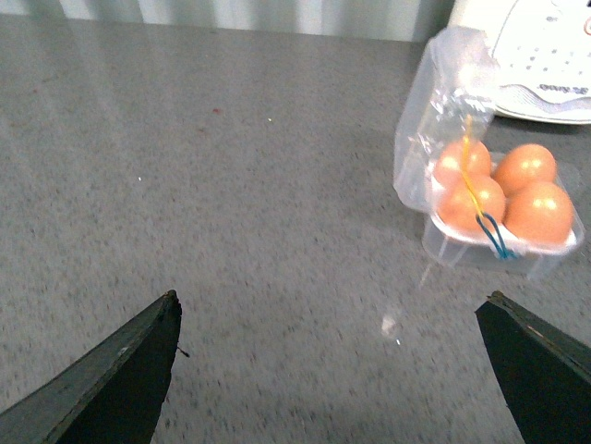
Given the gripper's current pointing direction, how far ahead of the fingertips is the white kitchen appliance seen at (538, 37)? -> roughly 30.5 cm
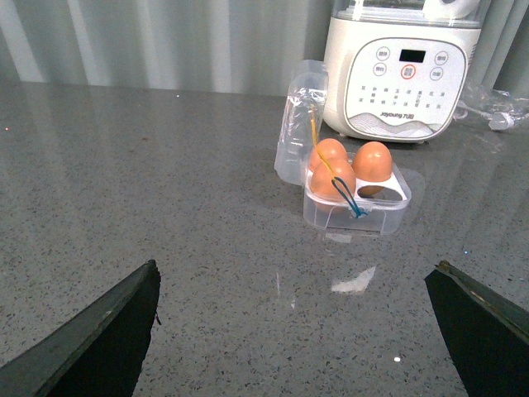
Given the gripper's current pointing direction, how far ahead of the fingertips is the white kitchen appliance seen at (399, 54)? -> roughly 38.5 cm
